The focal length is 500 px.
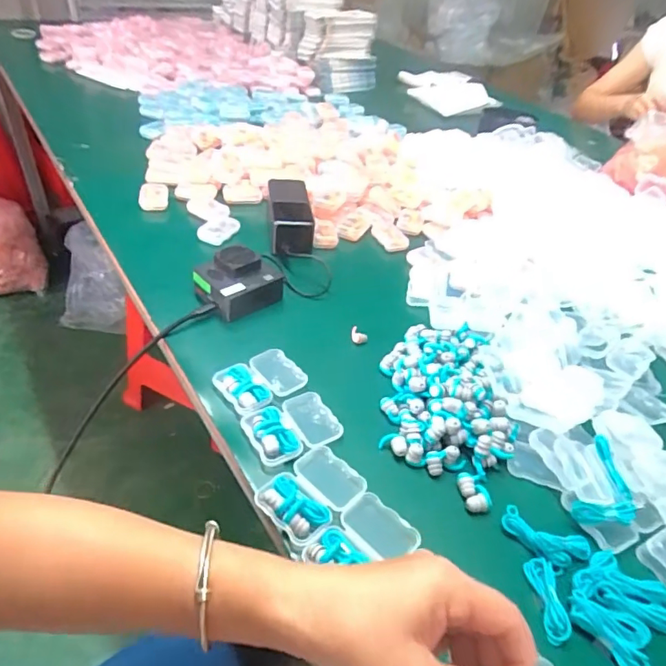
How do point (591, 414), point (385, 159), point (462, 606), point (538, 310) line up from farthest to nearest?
1. point (385, 159)
2. point (538, 310)
3. point (591, 414)
4. point (462, 606)

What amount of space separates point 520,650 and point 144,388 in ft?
4.011

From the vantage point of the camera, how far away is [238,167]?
2.470 feet

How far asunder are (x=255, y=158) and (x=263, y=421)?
495mm

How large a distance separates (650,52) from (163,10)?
1.387 metres

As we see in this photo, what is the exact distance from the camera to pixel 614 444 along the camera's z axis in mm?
431

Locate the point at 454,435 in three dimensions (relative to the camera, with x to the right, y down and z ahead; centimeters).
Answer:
(10.5, 8.8, 42.8)

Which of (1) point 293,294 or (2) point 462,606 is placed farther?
(1) point 293,294

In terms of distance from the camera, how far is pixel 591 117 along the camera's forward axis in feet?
4.048

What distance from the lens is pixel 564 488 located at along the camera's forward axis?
41.4cm

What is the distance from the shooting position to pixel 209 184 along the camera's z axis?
0.743 meters

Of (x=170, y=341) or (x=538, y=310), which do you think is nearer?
(x=170, y=341)

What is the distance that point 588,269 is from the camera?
2.170ft

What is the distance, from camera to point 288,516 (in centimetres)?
36.2

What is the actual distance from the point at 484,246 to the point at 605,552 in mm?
411

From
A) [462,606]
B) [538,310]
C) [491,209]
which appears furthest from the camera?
[491,209]

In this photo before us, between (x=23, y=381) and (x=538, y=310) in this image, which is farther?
(x=23, y=381)

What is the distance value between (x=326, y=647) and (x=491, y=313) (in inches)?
16.29

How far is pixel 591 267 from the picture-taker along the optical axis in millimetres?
665

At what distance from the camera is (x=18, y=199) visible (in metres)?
1.876

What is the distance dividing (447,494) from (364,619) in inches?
7.70

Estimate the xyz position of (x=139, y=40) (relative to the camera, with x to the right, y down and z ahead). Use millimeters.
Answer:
(-485, -734, 1248)

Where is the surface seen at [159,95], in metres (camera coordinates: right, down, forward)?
(-0.371, -0.508, 1.062)
